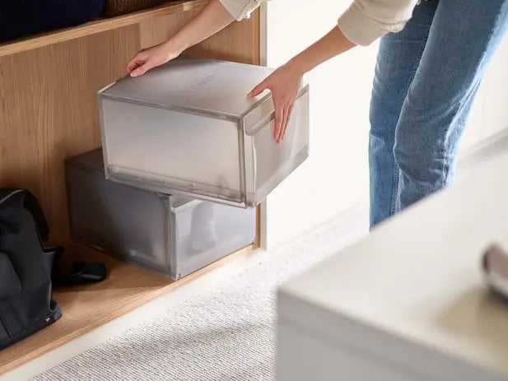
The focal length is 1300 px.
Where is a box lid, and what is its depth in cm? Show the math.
Location: (196, 85)
Edge pixels: (99, 92), (268, 92)
Size in pixels = 268 - 99 = 169 px
Actual size ~ 37.0 cm
Distance from the camera = focal length * actual size / size in pixels = 1300 * 37.0 / 169 = 284.6 cm
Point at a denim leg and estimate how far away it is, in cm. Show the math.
Location: (390, 104)
Edge pixels: (370, 224), (421, 2)
Size in pixels = sqrt((421 - 370)**2 + (224 - 2)**2) = 228 px
Actual size ~ 49.6 cm
Distance from the camera = focal length * actual size / size in pixels = 1300 * 49.6 / 228 = 282.8 cm
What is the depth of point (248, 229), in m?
3.201
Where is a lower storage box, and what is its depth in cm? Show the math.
Location: (151, 221)
Edge pixels: (69, 198), (242, 248)
Size in pixels = sqrt((242 - 69)**2 + (248 - 198)**2) = 180 px
Actual size ~ 42.4 cm
Distance from the camera = focal length * actual size / size in pixels = 1300 * 42.4 / 180 = 306.2 cm
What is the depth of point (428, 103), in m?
2.627
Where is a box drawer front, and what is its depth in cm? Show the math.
Location: (274, 153)
Edge pixels: (247, 202), (307, 88)
Size in pixels = sqrt((307 - 247)**2 + (202 - 88)**2) = 129 px
Actual size ~ 28.0 cm
Distance from the camera = focal length * actual size / size in pixels = 1300 * 28.0 / 129 = 282.2 cm
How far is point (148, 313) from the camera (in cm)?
301.8
